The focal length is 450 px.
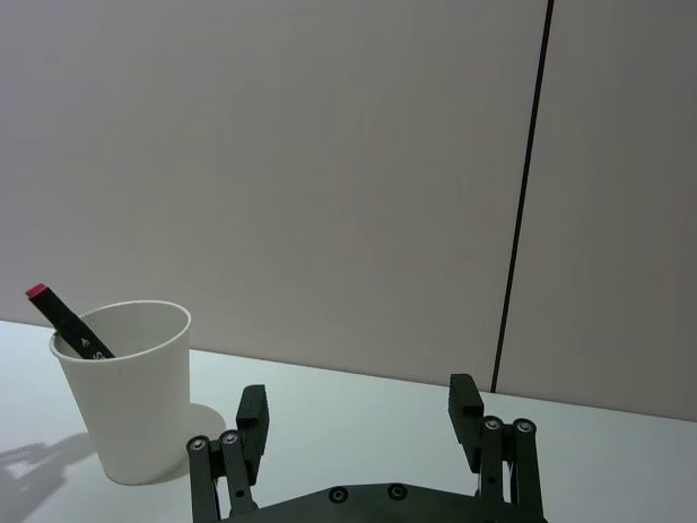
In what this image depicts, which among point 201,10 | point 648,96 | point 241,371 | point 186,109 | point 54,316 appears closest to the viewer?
point 54,316

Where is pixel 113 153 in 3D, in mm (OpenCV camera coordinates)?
(-234, -108, 441)

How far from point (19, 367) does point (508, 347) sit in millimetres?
499

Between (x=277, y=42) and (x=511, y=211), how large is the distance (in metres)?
0.24

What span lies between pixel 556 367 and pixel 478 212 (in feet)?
0.54

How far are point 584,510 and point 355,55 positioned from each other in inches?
15.06

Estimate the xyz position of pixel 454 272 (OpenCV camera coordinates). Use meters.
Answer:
(0.096, 0.010, 0.401)

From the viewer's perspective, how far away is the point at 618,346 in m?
0.39

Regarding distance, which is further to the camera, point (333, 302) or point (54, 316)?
point (333, 302)

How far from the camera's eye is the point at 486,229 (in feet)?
1.25

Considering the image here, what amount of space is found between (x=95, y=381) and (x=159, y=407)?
0.05 meters

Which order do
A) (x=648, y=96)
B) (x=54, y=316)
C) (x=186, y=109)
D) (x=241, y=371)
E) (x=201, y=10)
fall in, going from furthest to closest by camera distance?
(x=241, y=371)
(x=186, y=109)
(x=201, y=10)
(x=648, y=96)
(x=54, y=316)

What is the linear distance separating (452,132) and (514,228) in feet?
0.32

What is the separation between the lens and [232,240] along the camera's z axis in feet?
1.46

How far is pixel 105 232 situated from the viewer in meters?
0.48

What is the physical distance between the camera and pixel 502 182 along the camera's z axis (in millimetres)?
365

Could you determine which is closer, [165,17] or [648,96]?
[648,96]

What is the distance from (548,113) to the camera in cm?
33.9

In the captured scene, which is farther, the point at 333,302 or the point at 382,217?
the point at 333,302

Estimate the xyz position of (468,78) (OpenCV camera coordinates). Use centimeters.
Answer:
(9.3, -14.2, 34.4)

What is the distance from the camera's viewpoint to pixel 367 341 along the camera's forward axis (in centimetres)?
44.8

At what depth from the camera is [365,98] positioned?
1.205ft

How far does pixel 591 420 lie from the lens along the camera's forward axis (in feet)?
1.29
